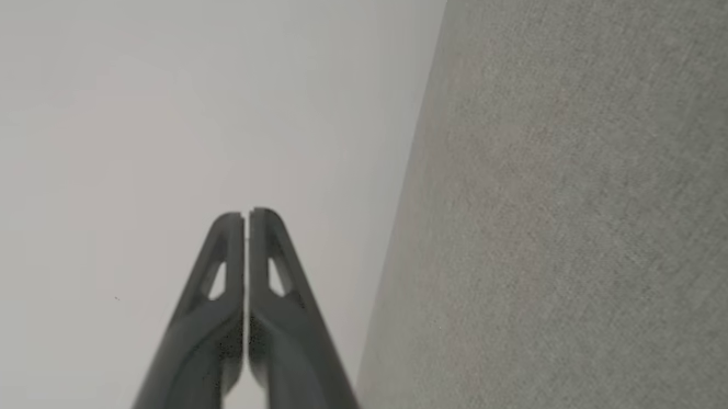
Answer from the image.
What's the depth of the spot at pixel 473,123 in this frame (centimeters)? 33.4 centimeters
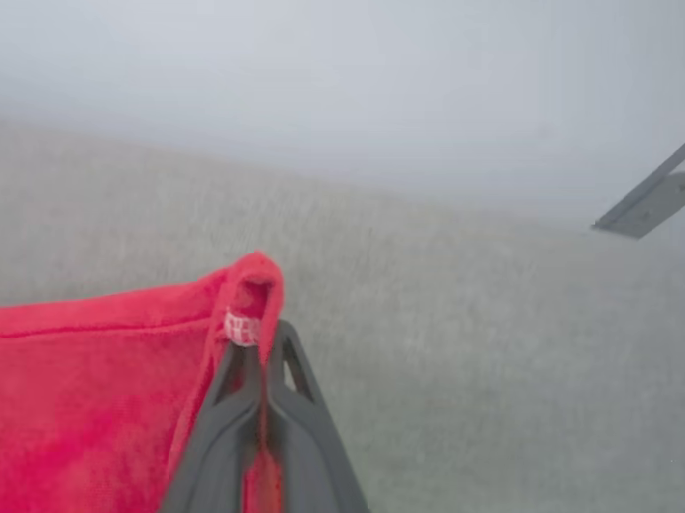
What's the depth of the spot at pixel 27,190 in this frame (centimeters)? 23.3 centimeters
